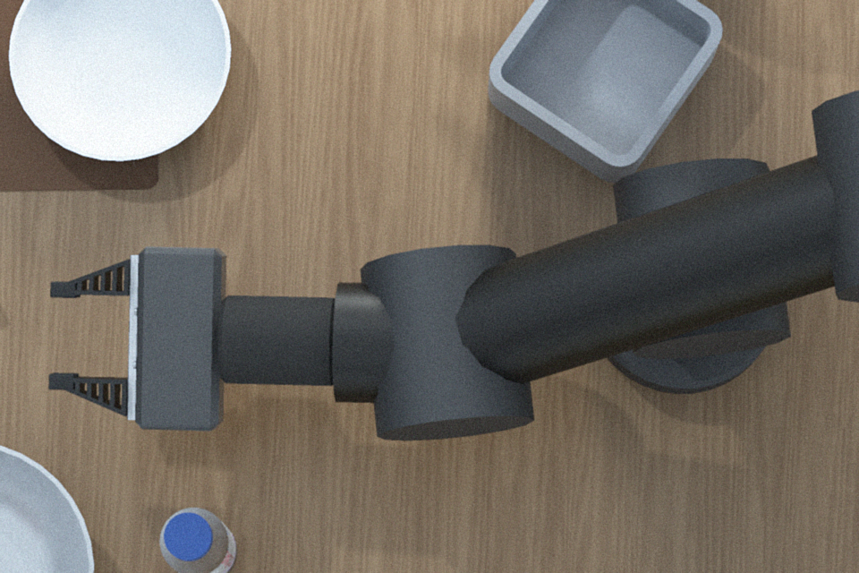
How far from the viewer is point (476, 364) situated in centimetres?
162.9

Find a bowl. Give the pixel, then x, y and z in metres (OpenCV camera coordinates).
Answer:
(119, 72), at (-0.217, -0.150, 1.838)

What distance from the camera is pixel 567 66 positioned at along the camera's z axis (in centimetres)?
184.0

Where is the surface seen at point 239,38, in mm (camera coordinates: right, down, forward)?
(-134, -174, 1847)

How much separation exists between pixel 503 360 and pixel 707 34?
1.067ft

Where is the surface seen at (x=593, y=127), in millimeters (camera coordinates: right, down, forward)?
(114, -111, 1832)

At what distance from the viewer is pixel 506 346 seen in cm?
161.8

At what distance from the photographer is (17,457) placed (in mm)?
1740

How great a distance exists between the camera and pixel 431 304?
64.30 inches

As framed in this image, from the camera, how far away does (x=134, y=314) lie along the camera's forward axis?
1.673 meters

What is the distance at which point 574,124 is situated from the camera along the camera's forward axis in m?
1.832

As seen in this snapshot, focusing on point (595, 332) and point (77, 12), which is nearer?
point (595, 332)

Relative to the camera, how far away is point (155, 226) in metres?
1.824

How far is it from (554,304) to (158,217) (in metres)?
0.354

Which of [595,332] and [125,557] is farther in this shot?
[125,557]

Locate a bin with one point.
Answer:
[603,75]

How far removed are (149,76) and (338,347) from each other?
0.990 feet

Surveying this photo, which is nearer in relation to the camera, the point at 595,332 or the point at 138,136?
the point at 595,332

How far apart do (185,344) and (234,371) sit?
36 millimetres
